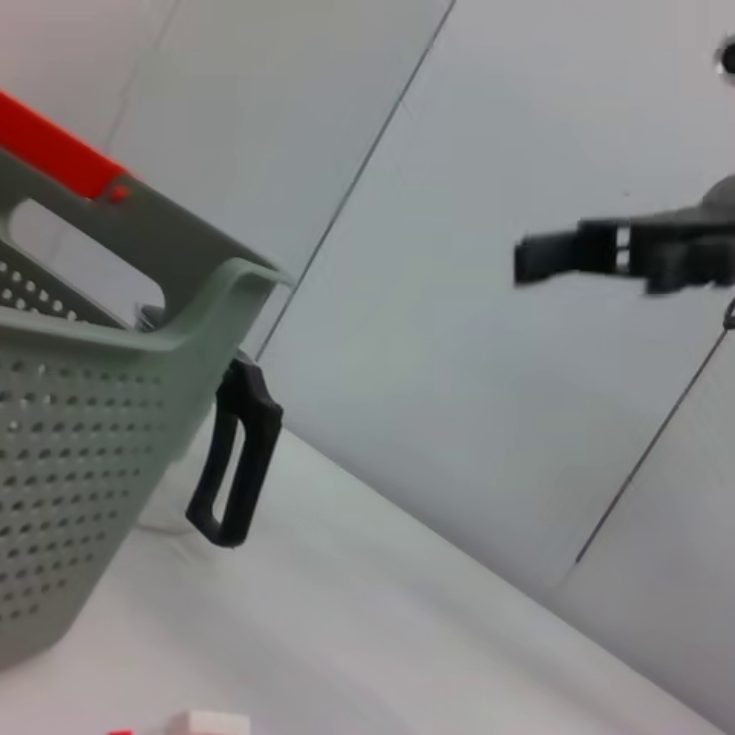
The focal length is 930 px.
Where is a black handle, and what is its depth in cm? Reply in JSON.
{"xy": [245, 398], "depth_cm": 54.8}
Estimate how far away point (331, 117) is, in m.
0.847
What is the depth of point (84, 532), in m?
0.356
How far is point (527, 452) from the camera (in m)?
0.913
